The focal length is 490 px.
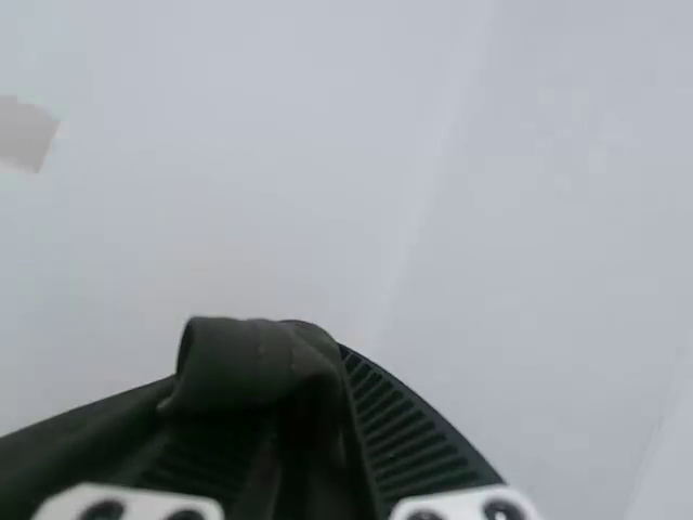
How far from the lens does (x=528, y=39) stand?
2.115ft

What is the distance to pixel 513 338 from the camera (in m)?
0.638

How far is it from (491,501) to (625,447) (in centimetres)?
68.1

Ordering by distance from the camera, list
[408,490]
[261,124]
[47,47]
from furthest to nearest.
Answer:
1. [261,124]
2. [47,47]
3. [408,490]

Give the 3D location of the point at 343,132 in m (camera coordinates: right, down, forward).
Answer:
(-0.018, -0.165, 0.631)

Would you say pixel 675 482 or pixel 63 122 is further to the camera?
pixel 675 482

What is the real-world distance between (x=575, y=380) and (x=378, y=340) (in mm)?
262

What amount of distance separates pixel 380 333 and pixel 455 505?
62.1 centimetres

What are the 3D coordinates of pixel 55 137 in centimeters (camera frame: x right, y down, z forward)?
(-30.5, -12.5, 49.5)

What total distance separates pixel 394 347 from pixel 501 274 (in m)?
0.173

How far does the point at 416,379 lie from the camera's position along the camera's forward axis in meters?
0.655

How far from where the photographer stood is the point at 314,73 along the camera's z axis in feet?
1.982

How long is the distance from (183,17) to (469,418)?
23.05 inches

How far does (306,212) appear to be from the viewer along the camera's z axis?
2.054 ft

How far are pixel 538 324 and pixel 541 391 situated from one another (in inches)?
3.41

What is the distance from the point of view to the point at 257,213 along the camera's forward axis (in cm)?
59.7

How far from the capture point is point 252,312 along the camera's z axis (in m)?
0.616

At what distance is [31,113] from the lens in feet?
1.580

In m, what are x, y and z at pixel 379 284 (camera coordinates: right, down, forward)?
(0.032, 0.034, 0.696)

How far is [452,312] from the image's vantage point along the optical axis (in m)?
0.646

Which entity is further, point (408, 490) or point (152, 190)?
point (152, 190)

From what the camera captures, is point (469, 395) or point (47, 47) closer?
point (47, 47)

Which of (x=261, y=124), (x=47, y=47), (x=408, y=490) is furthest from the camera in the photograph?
(x=261, y=124)
